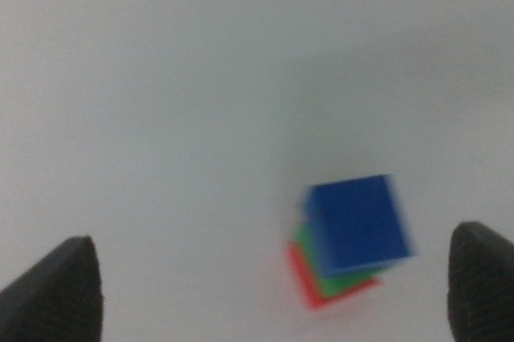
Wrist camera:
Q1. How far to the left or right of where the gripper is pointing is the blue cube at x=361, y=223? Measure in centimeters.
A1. right: 5.3 cm

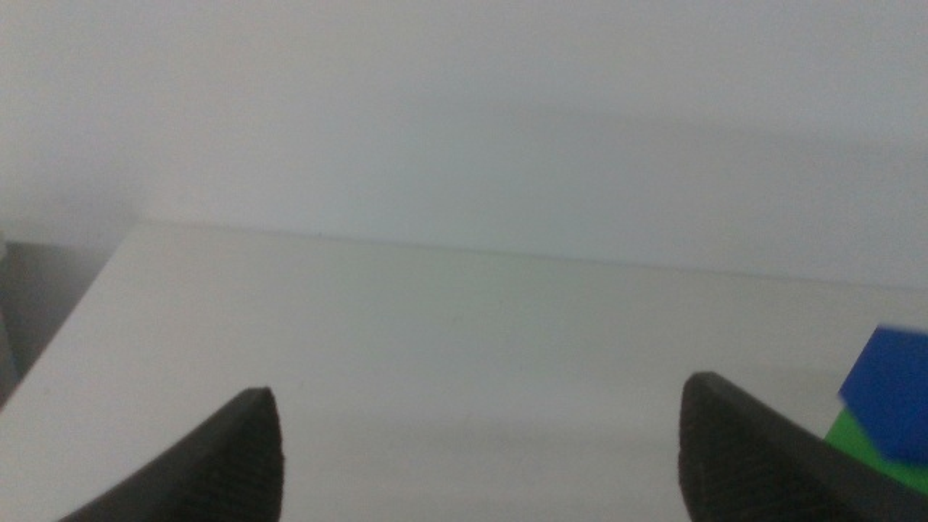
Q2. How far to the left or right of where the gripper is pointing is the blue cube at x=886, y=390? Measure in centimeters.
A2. right: 20.6 cm

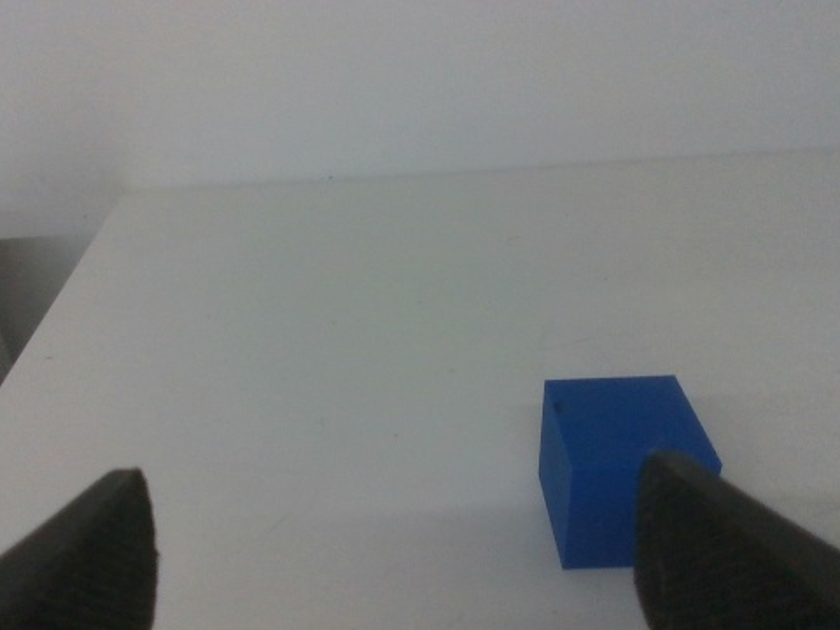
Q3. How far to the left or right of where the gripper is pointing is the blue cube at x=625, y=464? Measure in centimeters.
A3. right: 8.2 cm

